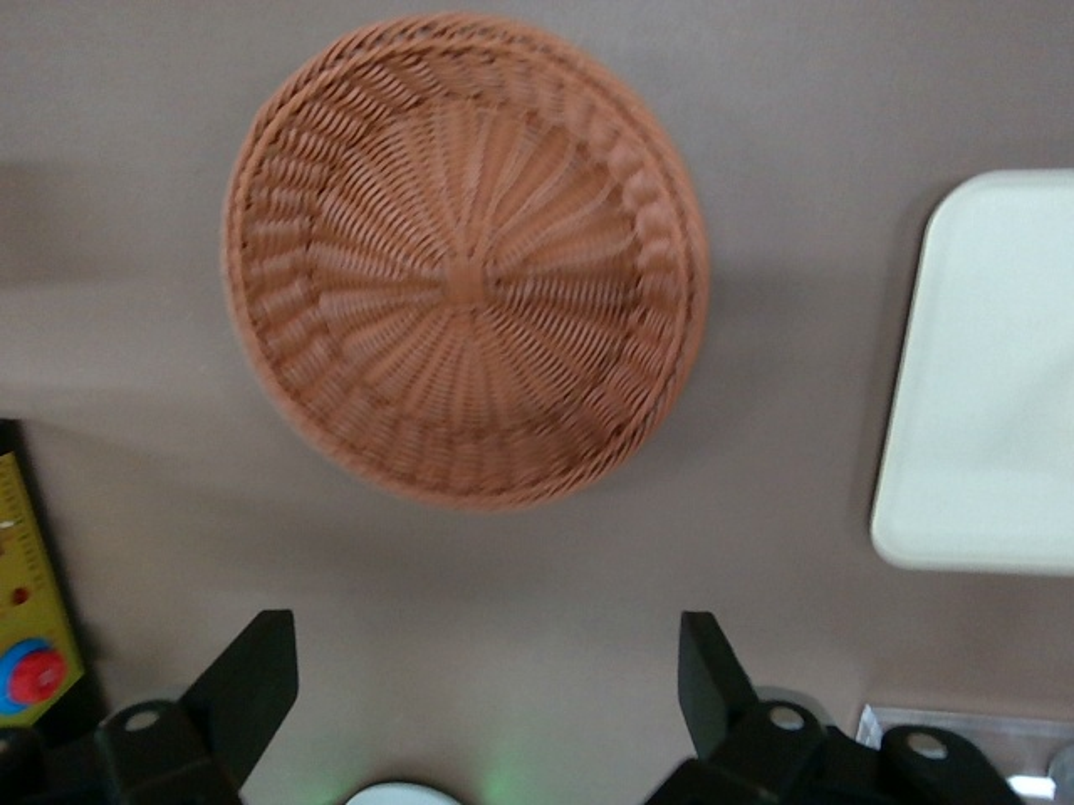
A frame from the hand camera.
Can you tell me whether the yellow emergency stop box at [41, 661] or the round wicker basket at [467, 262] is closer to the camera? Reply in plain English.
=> That's the round wicker basket.
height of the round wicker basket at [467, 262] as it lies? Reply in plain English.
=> It's 0.061 metres tall.
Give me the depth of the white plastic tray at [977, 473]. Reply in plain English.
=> 0.447 metres or so.
